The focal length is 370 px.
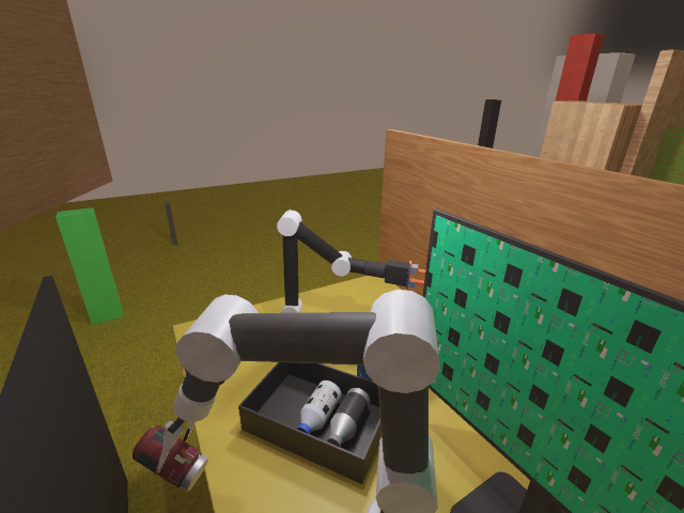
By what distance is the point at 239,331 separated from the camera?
51.7 centimetres

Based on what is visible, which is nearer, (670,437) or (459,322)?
(670,437)

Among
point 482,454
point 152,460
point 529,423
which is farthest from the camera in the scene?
point 482,454

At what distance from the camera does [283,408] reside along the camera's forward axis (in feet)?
2.970

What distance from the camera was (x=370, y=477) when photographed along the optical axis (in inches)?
29.73

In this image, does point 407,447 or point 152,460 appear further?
point 152,460

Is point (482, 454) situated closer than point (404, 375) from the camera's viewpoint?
No

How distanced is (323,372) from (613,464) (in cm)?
61.9

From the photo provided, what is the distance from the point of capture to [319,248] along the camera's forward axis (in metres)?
1.004

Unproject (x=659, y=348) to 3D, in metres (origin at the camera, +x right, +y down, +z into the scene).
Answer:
(0.349, 0.102, 0.406)

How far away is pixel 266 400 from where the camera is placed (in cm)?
92.5

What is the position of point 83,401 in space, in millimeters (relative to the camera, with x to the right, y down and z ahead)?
(-718, 403, 1030)

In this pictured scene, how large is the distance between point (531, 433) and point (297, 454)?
0.473 m

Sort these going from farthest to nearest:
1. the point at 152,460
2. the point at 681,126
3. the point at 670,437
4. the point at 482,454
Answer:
the point at 681,126, the point at 482,454, the point at 152,460, the point at 670,437

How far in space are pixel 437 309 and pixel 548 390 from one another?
224 millimetres

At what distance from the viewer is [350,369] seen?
1.036 m

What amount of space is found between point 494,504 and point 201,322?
64.0 cm

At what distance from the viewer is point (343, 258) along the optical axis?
1.035m

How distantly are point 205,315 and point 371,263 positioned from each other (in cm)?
56.6

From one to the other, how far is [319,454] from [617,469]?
51.2 cm

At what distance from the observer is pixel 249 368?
1.035 m

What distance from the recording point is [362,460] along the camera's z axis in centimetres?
71.1

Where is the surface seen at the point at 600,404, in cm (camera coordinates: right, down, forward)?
(33.2, 19.1, 47.6)
